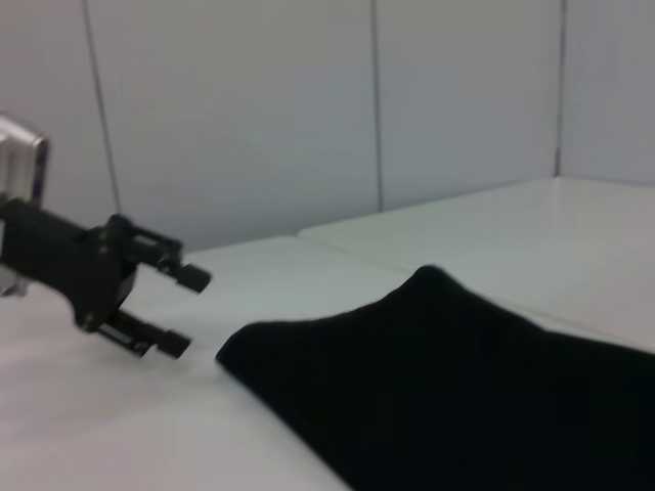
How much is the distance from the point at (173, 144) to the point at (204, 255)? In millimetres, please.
That's roughly 150 mm.

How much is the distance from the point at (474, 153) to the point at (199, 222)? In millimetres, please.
That's roughly 486 mm.

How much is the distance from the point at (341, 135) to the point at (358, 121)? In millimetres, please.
That's roughly 36 mm.

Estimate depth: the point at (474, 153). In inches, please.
I'd say 41.4 in.

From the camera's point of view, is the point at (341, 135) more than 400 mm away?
Yes

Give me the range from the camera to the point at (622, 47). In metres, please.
It's 1.008 m away.

